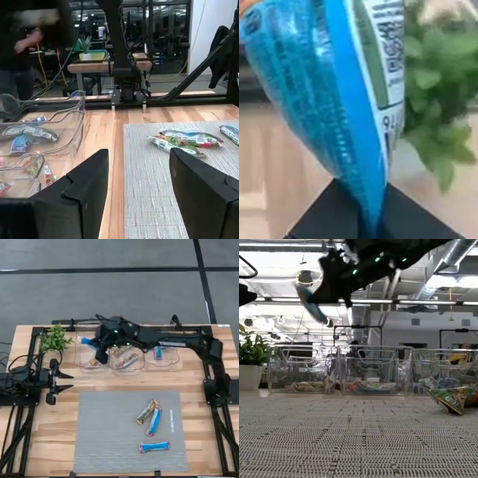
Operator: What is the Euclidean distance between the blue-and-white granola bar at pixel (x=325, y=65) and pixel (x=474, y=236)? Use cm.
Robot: Best guess: 31 centimeters.
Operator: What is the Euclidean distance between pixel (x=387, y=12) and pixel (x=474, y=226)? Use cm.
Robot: Best guess: 31 centimeters.
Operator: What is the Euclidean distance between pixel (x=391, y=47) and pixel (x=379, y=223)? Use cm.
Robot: Best guess: 3 centimeters.
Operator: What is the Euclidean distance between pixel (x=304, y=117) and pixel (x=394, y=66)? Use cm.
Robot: Best guess: 2 centimeters.
